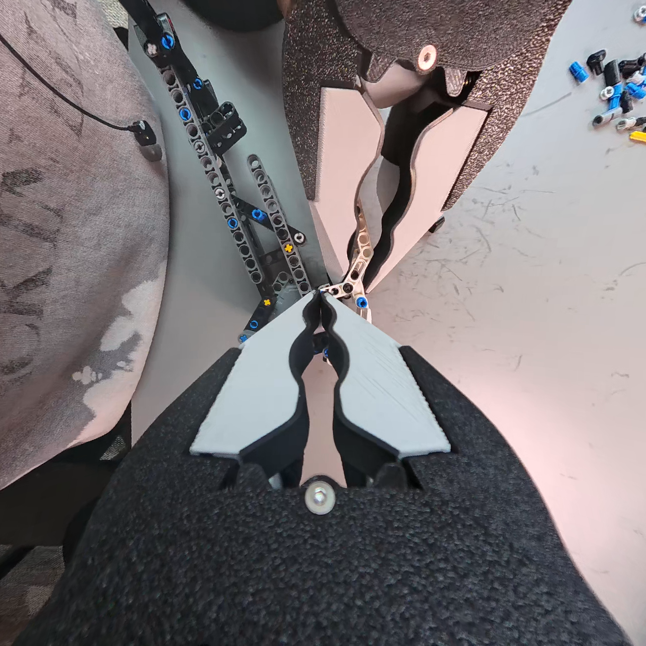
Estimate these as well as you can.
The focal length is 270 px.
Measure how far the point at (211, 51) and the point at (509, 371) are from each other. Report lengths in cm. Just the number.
34.1

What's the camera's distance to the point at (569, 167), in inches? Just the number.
8.6

